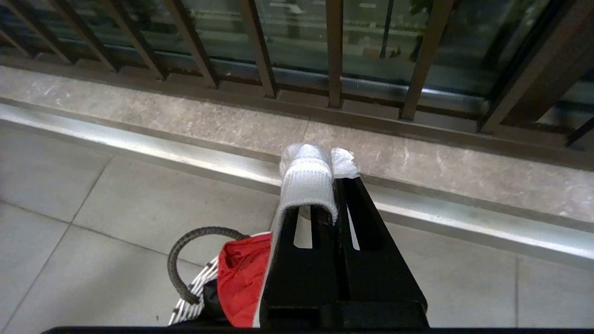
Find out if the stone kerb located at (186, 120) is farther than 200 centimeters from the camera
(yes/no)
No.
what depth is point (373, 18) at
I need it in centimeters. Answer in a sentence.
It's about 42.8 centimeters away.
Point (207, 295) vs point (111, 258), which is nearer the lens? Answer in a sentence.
It's point (207, 295).
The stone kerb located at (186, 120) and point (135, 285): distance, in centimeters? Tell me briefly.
48.2 centimeters or so.
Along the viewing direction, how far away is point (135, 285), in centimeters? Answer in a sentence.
I'd say 80.2 centimeters.
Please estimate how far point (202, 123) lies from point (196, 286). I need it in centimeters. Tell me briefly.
Roughly 34.8 centimeters in a straight line.
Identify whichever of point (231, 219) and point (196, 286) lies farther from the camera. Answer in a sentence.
Point (231, 219) is the farther one.
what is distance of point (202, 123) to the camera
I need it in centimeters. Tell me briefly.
65.8 centimeters, roughly.
